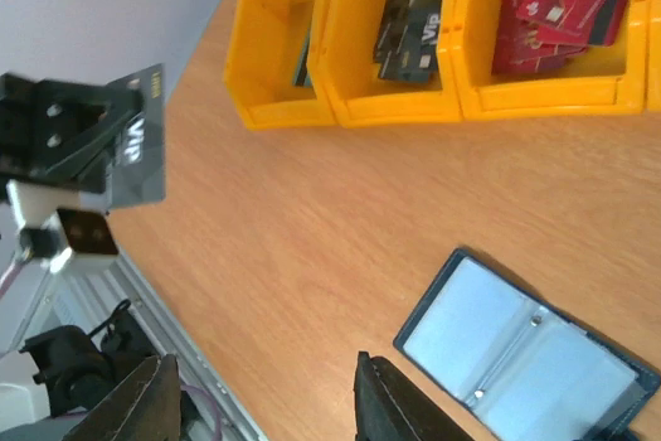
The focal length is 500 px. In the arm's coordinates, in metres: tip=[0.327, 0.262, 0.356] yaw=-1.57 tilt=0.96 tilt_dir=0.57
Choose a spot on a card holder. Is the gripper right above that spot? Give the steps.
Card holder: pixel (557, 392)
Spot straight below the gripper: (560, 370)
Offset right in the picture ≈ -0.005 m
Offset up in the picture ≈ -0.015 m
Picture right, in the arm's axes = (cos(yaw), sin(yaw)) = (cos(-1.57), sin(-1.57)) = (0.001, -1.000)
Picture up, in the arm's axes = (-sin(yaw), cos(yaw)) = (1.000, 0.001)
Move = offset right * picture right + offset up * picture up = -0.005 * (0.001, -1.000) + (-0.015) * (1.000, 0.001) = (-0.015, 0.005) m
Goal = tip + move = (0.327, 0.262) + (-0.015, 0.005) = (0.312, 0.267) m
Distance to move = sqrt((-0.015)^2 + 0.005^2) = 0.016 m
Lined up (within 0.02 m)? 0.016 < 0.02, so yes
